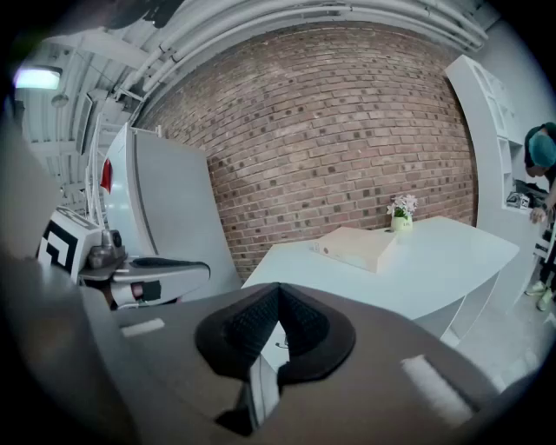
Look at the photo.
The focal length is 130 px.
Can you tell how far the point at [182, 215] is from the camera? A rough figure will do.
570mm
What's the camera's distance to the point at [223, 122]? A rough figure will do.
764mm
How far back from the lens is the point at [303, 256]? A rough figure will do.
625mm
what depth is the point at [370, 148] at
A rough figure will do.
618mm
